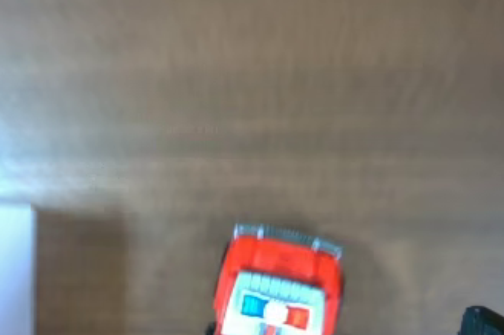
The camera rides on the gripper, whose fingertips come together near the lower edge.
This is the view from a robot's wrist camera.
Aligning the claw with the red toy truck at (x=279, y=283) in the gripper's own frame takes 2.4 cm to the right and 7.3 cm down.
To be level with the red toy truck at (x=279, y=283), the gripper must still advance 9.7 cm.
